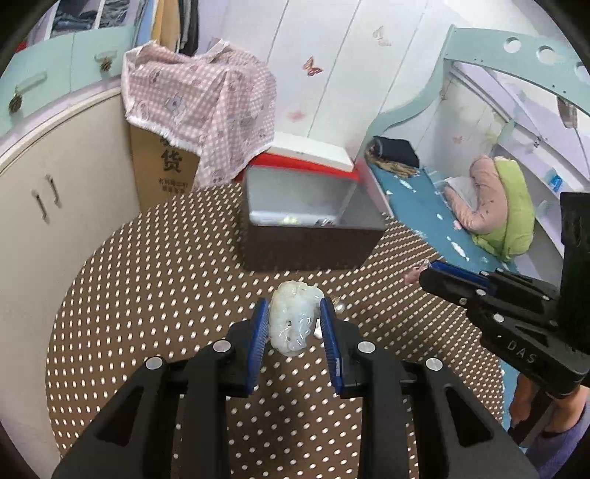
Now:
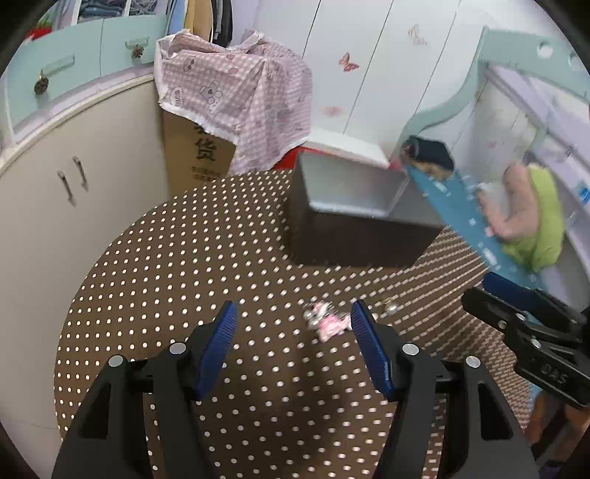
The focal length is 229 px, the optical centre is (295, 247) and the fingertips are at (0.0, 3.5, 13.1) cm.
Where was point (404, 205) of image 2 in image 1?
[352, 211]
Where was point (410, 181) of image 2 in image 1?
[359, 187]
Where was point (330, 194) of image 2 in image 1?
[276, 207]
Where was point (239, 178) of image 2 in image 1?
[197, 193]
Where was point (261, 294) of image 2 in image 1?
[216, 301]
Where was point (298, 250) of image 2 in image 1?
[248, 259]
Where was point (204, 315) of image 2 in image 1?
[169, 324]
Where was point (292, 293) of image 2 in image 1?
[244, 298]
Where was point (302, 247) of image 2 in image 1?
[250, 257]
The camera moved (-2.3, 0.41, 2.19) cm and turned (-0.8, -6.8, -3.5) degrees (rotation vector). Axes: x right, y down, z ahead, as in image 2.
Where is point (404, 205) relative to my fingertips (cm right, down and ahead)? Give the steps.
Same point in image 1: (352, 211)
Lens distortion: too large to triangulate
Depth ~ 19.7 cm
Right of the camera ~ 10.3 cm
Down from the camera ~ -3.9 cm
Offset = (right, down, depth) - fingertips = (10.3, -3.9, 19.7) - (0.0, 3.5, 13.1) = (10.3, -7.4, 6.6) cm
If I closed now, would that point be between the fingertips? no
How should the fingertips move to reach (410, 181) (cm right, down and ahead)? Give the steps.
Same point in image 1: (359, 187)
Lens distortion: too large to triangulate
Depth ~ 24.3 cm
Right of the camera ~ 13.8 cm
Down from the camera ~ -7.9 cm
Offset = (right, down, depth) - fingertips = (13.8, -7.9, 24.3) - (0.0, 3.5, 13.1) = (13.8, -11.4, 11.2) cm
If I closed now, would that point be between the fingertips? no
